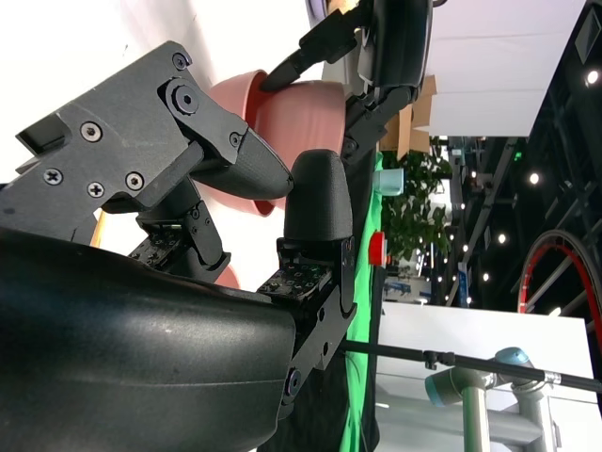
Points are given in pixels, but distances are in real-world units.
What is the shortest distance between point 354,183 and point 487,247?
4.32 metres

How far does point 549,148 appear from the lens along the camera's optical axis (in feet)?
13.88

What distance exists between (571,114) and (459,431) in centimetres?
379.4

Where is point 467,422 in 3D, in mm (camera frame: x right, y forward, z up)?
(500, 1123, -594)

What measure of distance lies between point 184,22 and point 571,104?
4671 millimetres

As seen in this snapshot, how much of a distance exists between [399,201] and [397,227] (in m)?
0.29

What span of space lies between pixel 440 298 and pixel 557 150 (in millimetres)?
2182

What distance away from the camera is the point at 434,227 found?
3.97 m

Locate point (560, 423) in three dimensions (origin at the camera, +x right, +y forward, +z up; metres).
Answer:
(1.102, 1.574, -0.837)

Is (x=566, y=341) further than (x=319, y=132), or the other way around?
(x=566, y=341)

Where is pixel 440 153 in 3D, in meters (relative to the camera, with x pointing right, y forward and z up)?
(1.499, 4.045, 0.813)

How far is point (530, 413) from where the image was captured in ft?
4.96

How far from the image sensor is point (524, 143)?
14.284 ft

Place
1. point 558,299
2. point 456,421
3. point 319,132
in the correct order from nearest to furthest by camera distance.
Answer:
point 319,132
point 456,421
point 558,299

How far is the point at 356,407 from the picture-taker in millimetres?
876

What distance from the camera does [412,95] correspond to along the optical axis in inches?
10.97

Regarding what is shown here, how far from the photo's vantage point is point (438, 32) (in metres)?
2.01

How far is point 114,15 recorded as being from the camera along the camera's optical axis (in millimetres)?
219

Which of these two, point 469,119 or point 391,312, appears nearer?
point 391,312

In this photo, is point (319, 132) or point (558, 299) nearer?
point (319, 132)

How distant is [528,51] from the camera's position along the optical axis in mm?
2010

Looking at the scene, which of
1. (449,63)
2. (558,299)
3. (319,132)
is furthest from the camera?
(558,299)

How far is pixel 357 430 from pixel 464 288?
4.33m
